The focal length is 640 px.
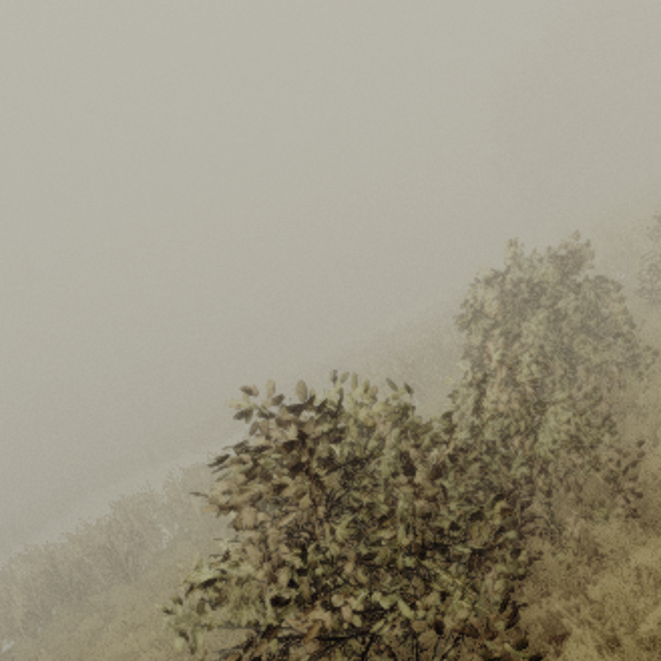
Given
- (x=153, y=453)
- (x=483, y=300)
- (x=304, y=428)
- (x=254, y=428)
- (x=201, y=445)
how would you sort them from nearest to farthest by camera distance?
(x=304, y=428) < (x=254, y=428) < (x=483, y=300) < (x=201, y=445) < (x=153, y=453)

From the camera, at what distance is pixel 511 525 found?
7500mm

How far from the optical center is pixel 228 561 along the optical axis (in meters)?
6.04

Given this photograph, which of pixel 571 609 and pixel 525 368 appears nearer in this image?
pixel 571 609

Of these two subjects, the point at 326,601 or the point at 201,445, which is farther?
the point at 201,445

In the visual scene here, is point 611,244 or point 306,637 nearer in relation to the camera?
point 306,637

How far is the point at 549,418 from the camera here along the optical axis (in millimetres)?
7527

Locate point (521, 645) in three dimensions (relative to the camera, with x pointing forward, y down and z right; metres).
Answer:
(4.77, 2.43, 1.48)

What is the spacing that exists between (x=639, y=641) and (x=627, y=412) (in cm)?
546

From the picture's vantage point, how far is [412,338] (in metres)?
32.2

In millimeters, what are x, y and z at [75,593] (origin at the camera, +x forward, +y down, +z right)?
(19566, 7571, -7166)

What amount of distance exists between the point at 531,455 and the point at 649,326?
7.24m

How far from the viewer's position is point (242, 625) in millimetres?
6032

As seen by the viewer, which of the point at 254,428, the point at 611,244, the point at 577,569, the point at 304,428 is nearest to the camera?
the point at 304,428

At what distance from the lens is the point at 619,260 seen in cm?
2213

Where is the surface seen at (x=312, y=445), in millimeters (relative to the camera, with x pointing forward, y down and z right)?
(5283, 931, -116)

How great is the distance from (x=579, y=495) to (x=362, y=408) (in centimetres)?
414
